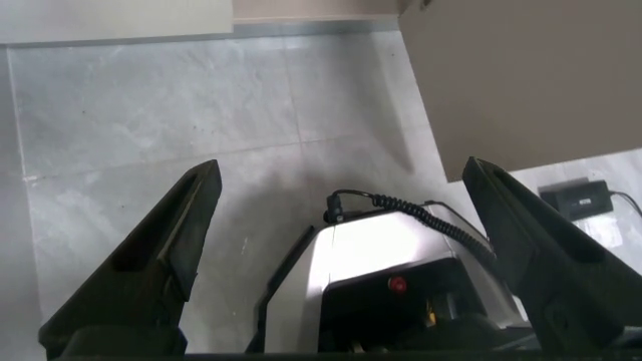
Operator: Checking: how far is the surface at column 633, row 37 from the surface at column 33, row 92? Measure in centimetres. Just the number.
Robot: 99.6
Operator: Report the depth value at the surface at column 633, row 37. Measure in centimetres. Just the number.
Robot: 38.7
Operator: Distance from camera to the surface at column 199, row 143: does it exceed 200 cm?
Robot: no
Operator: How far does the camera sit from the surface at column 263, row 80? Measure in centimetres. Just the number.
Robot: 78.2
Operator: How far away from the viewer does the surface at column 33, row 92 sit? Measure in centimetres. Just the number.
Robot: 65.8
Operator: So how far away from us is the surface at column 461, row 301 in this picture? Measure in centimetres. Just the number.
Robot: 56.8
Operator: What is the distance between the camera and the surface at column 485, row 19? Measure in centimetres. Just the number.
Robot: 55.9
